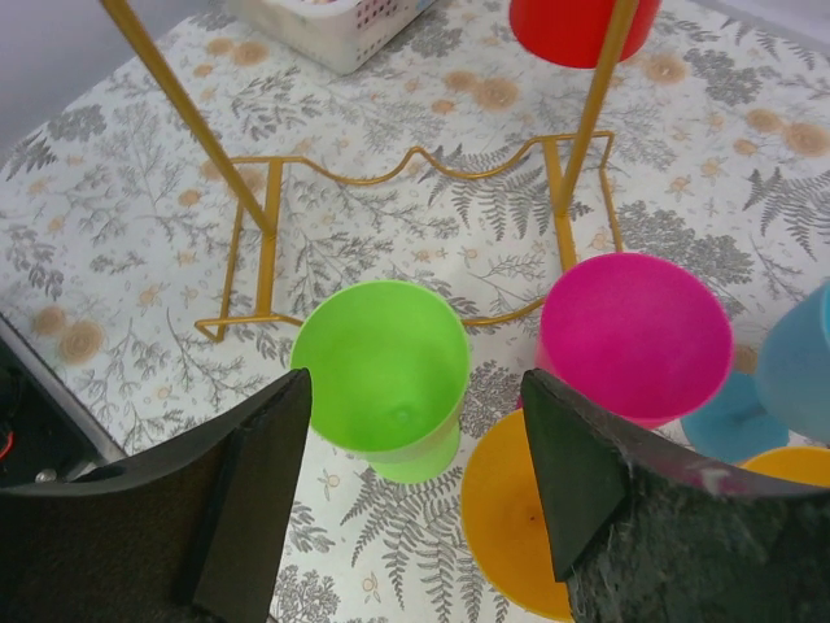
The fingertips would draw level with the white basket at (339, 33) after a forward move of 41.1 cm.
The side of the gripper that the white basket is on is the left.
